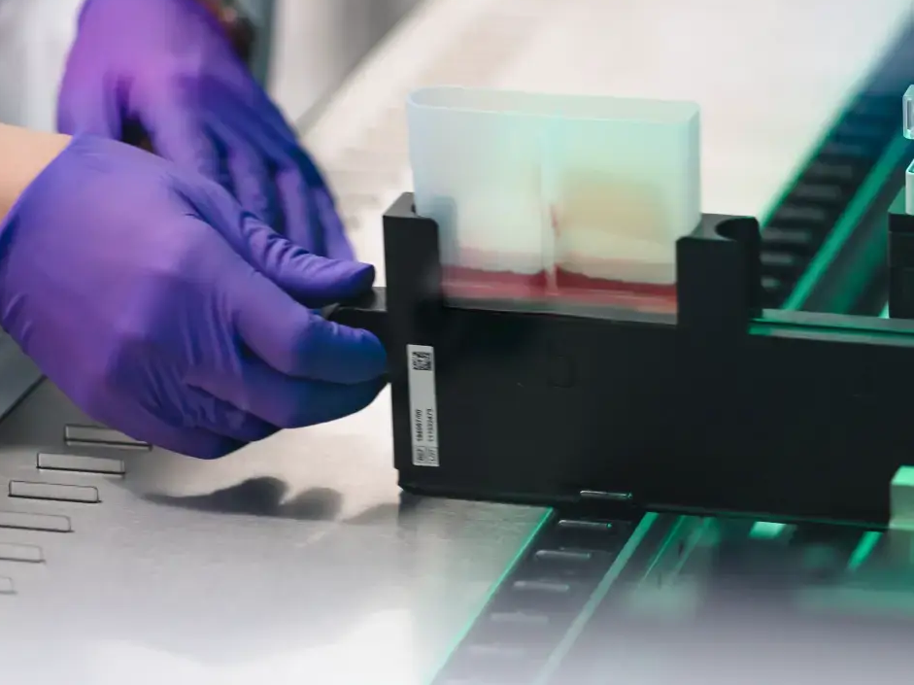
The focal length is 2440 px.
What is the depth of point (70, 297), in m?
0.838
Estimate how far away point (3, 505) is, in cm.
84.9
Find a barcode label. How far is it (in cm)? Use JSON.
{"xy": [423, 405], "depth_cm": 81.8}
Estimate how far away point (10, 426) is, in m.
0.900
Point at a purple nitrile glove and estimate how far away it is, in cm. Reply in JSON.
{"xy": [172, 304], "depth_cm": 82.1}
